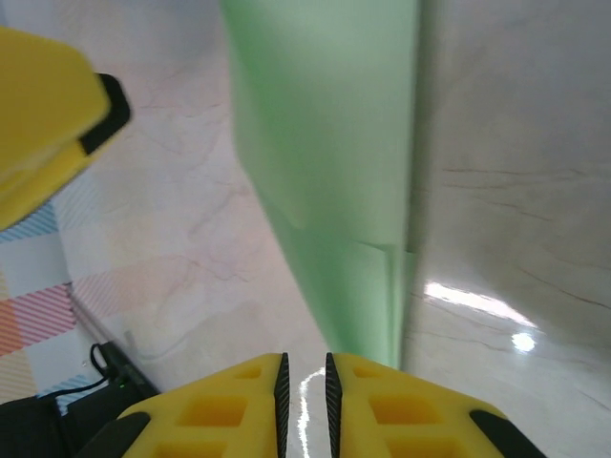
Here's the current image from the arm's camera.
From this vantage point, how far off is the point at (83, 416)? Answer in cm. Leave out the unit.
35.4

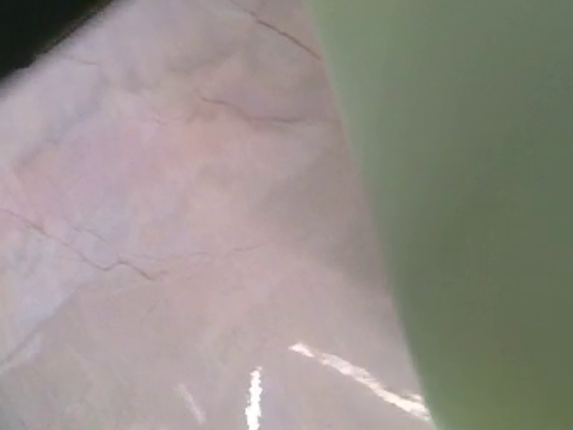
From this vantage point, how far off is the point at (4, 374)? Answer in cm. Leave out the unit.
27.6

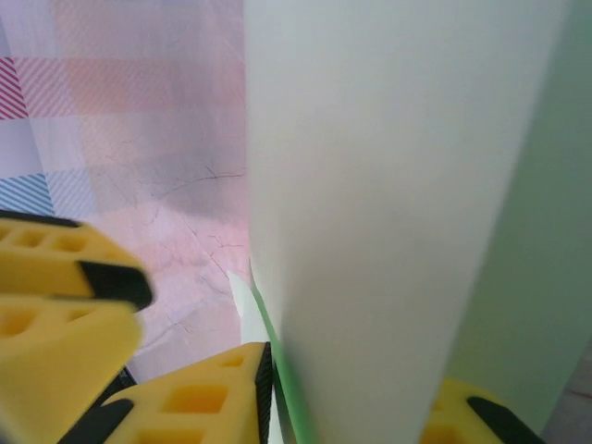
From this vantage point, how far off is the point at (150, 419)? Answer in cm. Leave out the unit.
5.8

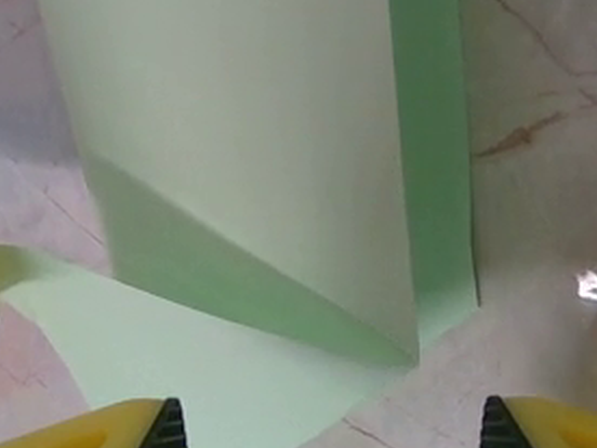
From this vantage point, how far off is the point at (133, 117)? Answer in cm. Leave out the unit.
14.9

